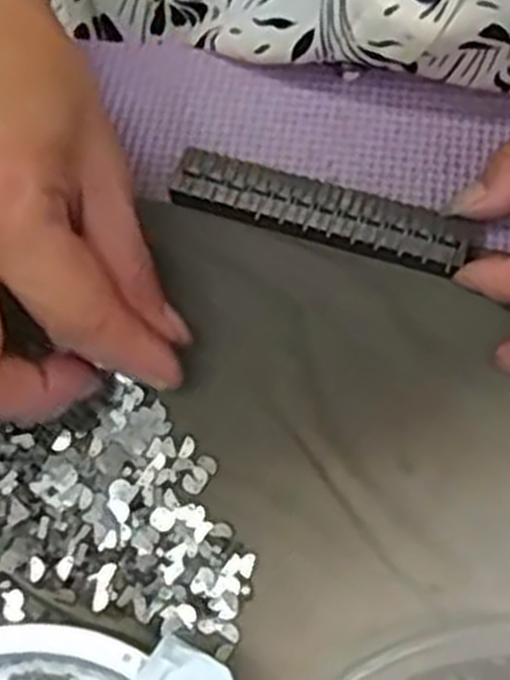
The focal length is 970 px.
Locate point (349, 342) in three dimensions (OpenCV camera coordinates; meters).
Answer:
(0.030, 0.001, 0.307)

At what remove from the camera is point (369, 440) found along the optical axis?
294 millimetres

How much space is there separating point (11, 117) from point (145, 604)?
13.9 centimetres

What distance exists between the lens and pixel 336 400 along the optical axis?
30.0 centimetres

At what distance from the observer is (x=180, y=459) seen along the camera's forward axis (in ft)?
0.975

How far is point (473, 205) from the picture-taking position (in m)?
0.303

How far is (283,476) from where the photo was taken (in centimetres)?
29.3

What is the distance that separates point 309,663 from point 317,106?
0.183m

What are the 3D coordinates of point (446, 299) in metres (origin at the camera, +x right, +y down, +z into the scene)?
(0.062, -0.013, 0.309)

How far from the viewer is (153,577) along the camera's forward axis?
286 millimetres

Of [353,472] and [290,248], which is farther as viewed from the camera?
[290,248]

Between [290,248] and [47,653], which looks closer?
[47,653]

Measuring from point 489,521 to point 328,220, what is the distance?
105 millimetres

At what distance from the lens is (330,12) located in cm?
28.4

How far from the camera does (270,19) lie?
314mm

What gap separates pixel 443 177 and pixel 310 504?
4.71 inches

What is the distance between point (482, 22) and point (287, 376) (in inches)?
4.75

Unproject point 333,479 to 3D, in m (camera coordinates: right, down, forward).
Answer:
(0.024, 0.041, 0.292)

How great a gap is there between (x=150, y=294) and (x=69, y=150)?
0.051 meters

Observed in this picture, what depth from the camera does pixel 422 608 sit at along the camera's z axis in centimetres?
27.9
